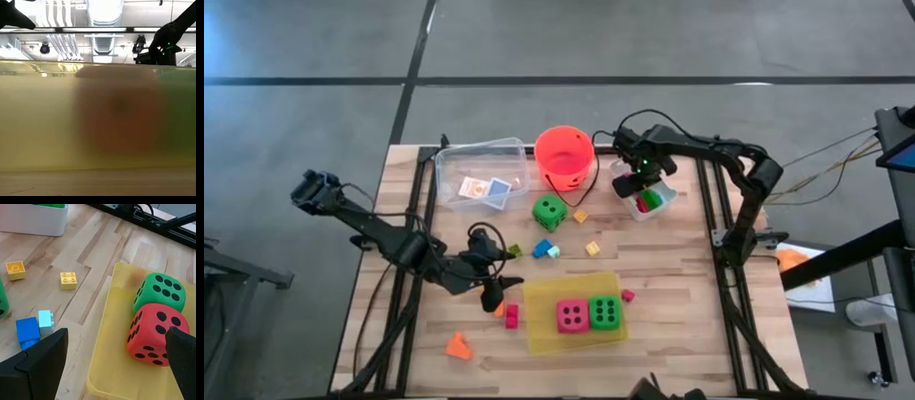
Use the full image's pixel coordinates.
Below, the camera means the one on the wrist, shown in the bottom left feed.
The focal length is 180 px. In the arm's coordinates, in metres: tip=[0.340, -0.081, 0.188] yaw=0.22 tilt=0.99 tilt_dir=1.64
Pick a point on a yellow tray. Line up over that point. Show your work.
Yellow tray: at (106, 351)
Going straight down, the gripper lands at: (76, 391)
Error right in the image ≈ 0.050 m
Error up in the image ≈ 0.068 m
Image right, in the arm's axes = (cos(yaw), sin(yaw)) = (cos(0.22), sin(0.22)) = (0.976, 0.218)
Image up, in the arm's axes = (-sin(yaw), cos(yaw)) = (-0.218, 0.976)
Move = error right × image right + error up × image up = 0.050 × (0.976, 0.218) + 0.068 × (-0.218, 0.976) = (0.034, 0.077) m
New position = tip + move = (0.340, -0.081) + (0.034, 0.077) = (0.374, -0.004) m
Distance to move = √(0.034² + 0.077²) = 0.084 m
Lined up before moving (within 0.02 m)? 0.084 ≥ 0.02, so no
